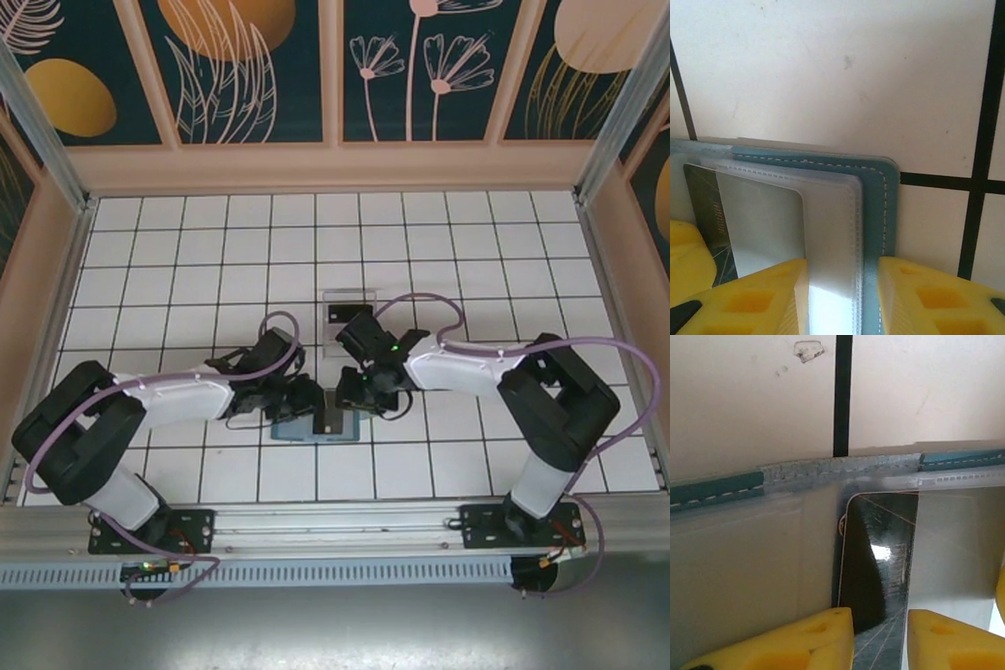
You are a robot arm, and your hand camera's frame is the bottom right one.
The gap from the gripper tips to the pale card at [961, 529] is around 34 mm.
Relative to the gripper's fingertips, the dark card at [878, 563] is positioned 0 mm to the left, 15 mm up and 5 mm forward.
